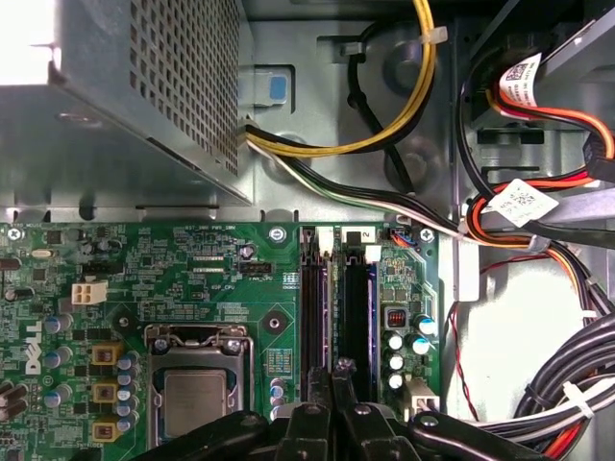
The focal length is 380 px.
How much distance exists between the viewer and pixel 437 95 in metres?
0.198

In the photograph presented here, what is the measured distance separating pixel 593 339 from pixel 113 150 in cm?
16.0

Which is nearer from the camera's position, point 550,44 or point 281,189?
point 550,44

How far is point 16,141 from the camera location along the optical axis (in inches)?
2.90

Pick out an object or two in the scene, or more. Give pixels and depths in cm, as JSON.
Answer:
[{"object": "processor socket", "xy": [196, 395], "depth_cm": 18.1}]

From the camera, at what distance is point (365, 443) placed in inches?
3.45

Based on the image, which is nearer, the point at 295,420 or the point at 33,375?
the point at 295,420

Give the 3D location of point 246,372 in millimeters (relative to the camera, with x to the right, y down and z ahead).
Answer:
(-29, 66, 184)

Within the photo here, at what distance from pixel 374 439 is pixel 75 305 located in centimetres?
16.1

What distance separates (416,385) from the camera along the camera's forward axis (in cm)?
17.0

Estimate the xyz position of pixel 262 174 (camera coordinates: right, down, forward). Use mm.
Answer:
(-23, -32, 199)

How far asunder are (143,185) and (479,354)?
0.179m

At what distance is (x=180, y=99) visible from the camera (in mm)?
92

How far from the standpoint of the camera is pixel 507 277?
0.655 feet

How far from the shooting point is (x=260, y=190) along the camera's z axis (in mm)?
199

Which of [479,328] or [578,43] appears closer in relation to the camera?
[578,43]

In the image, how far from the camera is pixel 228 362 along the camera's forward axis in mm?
182

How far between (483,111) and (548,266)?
90 millimetres
